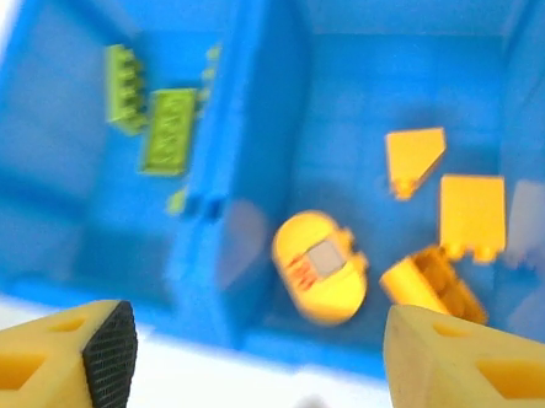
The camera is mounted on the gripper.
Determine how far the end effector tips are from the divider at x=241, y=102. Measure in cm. 15.1 cm
